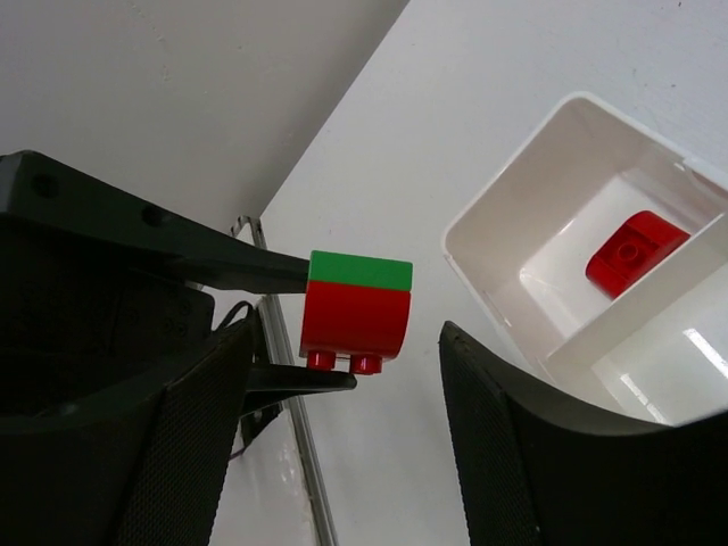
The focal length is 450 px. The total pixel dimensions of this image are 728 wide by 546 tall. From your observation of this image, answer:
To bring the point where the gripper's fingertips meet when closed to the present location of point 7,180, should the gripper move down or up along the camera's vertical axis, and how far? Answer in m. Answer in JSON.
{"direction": "up", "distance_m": 0.046}

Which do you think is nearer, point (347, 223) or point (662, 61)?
point (662, 61)

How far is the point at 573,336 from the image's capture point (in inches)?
10.79

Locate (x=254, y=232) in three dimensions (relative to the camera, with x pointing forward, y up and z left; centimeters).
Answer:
(82.3, 8.7, 20.3)

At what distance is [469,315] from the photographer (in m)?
0.419

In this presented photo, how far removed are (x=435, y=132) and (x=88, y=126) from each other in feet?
1.738

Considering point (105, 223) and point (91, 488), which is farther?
point (105, 223)

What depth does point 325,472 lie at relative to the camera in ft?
1.691

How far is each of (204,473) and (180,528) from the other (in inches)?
0.56

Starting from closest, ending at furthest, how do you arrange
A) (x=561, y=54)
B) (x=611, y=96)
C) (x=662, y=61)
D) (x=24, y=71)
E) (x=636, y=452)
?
(x=636, y=452), (x=662, y=61), (x=611, y=96), (x=561, y=54), (x=24, y=71)

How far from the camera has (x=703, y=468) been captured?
3.9 centimetres

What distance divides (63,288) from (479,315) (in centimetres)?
33.5

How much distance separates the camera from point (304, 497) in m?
0.524

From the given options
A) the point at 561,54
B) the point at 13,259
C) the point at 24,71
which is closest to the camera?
the point at 13,259

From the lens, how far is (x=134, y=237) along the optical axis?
15.1 cm

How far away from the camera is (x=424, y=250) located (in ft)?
1.591

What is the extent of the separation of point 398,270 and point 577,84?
356mm

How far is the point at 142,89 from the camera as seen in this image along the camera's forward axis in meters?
0.657

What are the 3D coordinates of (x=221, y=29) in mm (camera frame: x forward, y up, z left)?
(632, 359, 205)

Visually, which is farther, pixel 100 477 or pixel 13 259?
pixel 13 259

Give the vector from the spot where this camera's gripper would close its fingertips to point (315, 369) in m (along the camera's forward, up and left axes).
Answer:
(0.002, -0.014, 0.010)

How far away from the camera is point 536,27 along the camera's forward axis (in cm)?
44.3

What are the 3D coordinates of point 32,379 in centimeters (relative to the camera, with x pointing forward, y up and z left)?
(12.7, -2.9, 9.6)

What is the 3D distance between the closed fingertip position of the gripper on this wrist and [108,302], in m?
0.091

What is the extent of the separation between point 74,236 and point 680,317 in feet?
1.095

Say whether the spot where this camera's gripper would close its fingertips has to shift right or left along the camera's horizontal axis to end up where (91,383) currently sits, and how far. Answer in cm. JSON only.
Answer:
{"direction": "left", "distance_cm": 7.9}

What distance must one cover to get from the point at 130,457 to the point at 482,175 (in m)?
0.431
